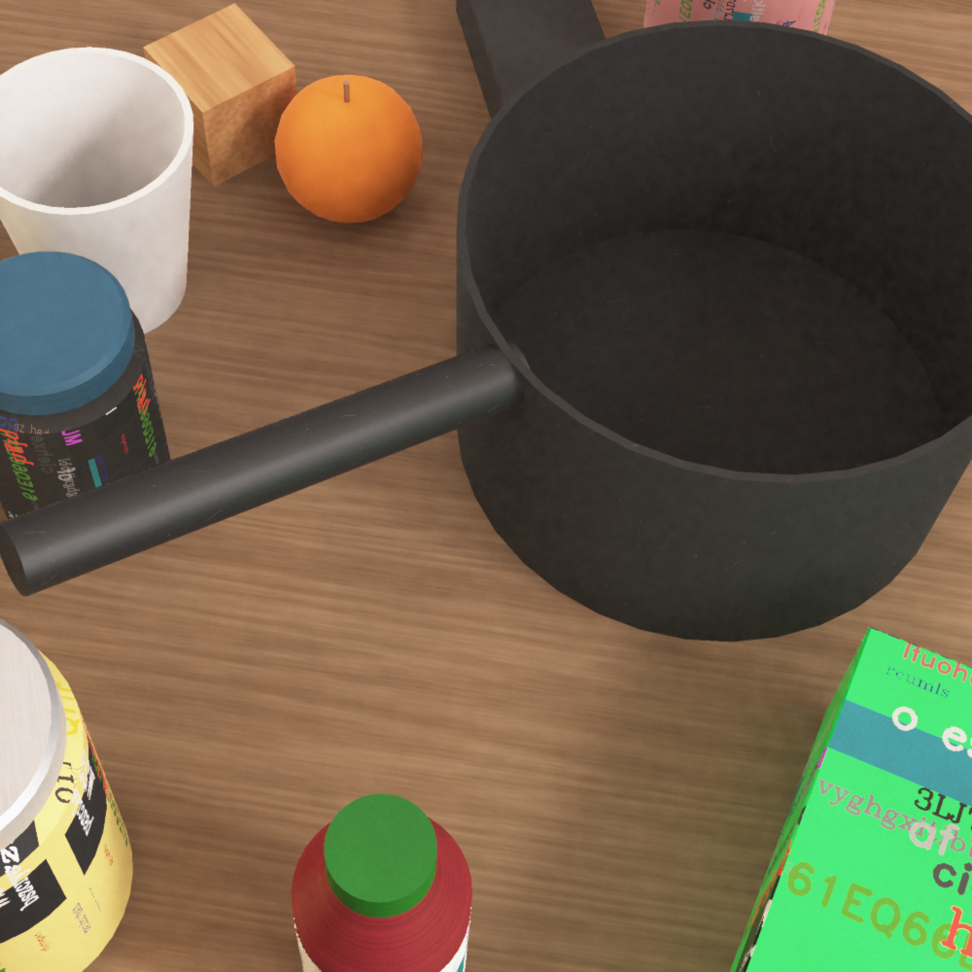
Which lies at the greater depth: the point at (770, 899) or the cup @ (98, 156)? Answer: cup @ (98, 156)
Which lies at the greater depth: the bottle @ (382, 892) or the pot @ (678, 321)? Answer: pot
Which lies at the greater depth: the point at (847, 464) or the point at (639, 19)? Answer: point at (639, 19)
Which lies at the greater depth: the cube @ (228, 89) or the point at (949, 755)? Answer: cube @ (228, 89)
